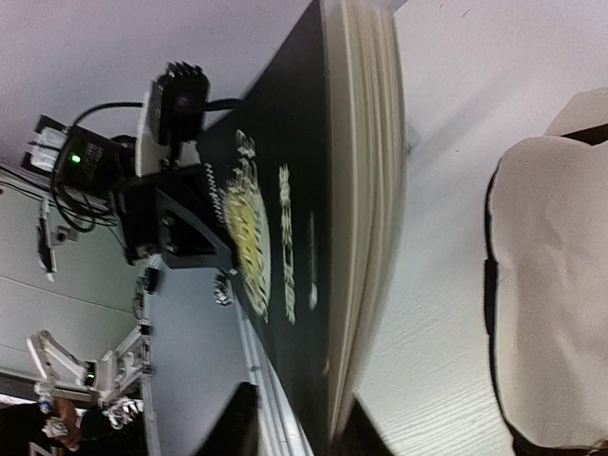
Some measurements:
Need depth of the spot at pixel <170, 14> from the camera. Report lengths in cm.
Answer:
45.9 cm
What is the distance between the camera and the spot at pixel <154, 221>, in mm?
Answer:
225 mm
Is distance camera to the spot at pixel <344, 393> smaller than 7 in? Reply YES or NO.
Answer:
YES
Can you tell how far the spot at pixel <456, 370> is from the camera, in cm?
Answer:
28.2 cm
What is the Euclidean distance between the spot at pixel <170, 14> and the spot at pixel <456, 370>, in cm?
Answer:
66.5 cm
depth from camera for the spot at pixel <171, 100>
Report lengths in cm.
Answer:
19.2 cm
